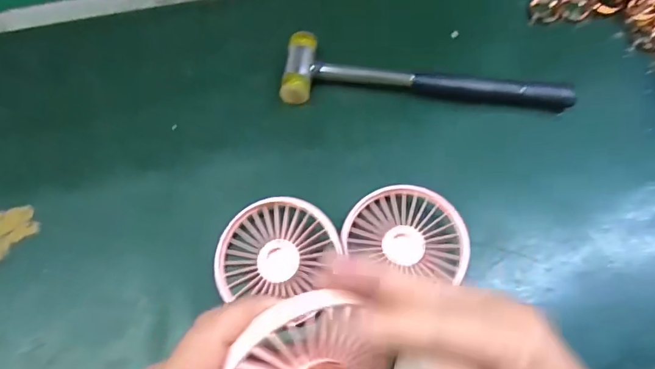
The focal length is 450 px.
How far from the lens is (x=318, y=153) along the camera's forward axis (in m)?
0.367

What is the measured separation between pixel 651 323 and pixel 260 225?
0.923 ft

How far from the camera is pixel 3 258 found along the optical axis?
33.1 centimetres

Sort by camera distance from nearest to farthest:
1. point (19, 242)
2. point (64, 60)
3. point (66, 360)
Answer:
1. point (66, 360)
2. point (19, 242)
3. point (64, 60)

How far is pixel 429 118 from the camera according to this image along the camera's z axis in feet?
1.202

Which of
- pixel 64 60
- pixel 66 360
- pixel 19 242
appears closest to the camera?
pixel 66 360

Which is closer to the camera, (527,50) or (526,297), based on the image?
(526,297)

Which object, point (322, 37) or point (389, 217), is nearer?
point (389, 217)

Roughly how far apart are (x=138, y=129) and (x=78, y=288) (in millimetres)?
131

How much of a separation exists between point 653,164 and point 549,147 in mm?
83

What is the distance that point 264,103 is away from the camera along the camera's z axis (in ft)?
1.253

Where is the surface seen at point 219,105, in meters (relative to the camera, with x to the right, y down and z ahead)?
(-0.092, -0.066, 0.379)

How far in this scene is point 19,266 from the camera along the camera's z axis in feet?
1.080

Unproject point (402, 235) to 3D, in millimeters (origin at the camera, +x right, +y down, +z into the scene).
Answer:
(55, 37, 327)

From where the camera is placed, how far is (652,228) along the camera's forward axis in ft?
1.107

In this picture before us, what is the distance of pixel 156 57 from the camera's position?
0.397 metres

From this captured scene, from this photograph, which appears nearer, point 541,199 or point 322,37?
point 541,199

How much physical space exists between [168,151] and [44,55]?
158mm

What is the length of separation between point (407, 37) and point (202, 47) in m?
0.189

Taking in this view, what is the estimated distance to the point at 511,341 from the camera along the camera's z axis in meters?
0.181

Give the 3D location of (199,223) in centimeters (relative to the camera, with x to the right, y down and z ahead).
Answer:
(-9.5, 2.9, 33.1)

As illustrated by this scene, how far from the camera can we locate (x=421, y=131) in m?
0.364

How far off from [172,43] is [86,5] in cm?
12.9
